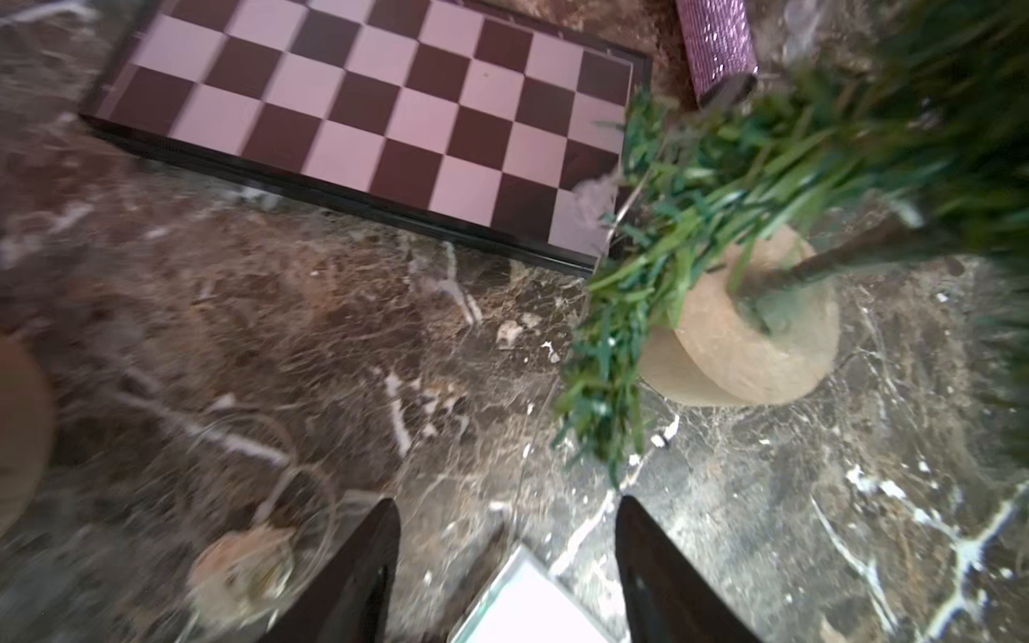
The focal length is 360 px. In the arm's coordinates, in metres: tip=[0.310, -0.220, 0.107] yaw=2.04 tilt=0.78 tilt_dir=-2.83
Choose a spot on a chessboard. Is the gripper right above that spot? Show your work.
Chessboard: at (363, 116)
Spot straight below the gripper: (477, 476)
Offset right in the image ≈ -0.068 m
Offset up in the image ≈ 0.169 m
Image right, in the arm's axes = (cos(yaw), sin(yaw)) = (cos(2.04), sin(2.04)) = (-0.452, 0.892)
Image up, in the arm's axes = (-sin(yaw), cos(yaw)) = (-0.892, -0.452)
Move = offset right · image right + offset up · image up = -0.068 · (-0.452, 0.892) + 0.169 · (-0.892, -0.452) = (-0.120, -0.137) m
New position = tip + move = (0.310, -0.220) + (-0.120, -0.137) = (0.190, -0.357) m
Length of the move = √((-0.120)² + (-0.137)²) = 0.182 m
Lined up (within 0.02 m)? 0.182 ≥ 0.02, so no
